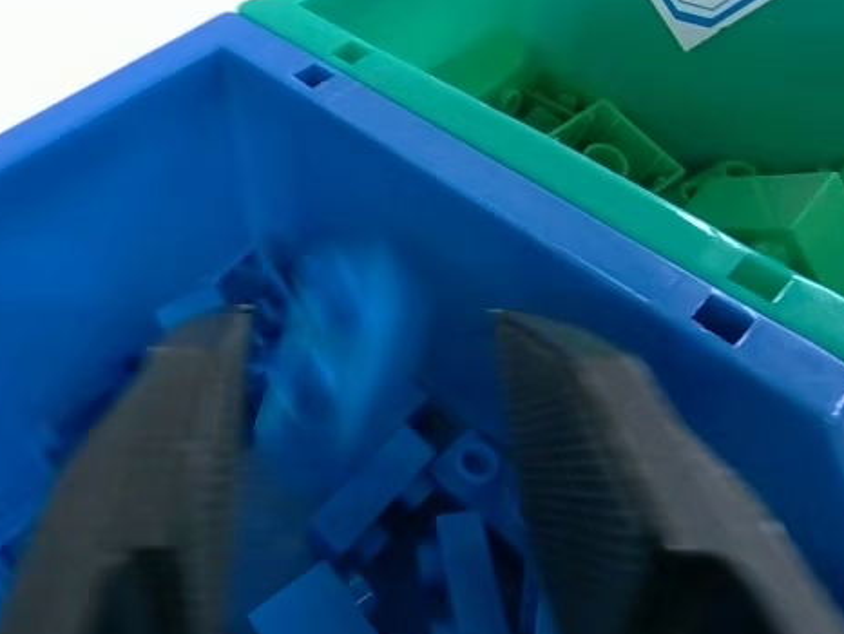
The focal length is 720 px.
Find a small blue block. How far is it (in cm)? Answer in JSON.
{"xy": [343, 520], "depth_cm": 15.1}
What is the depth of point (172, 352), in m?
0.096
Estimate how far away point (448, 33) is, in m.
0.225
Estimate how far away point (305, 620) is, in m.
0.135
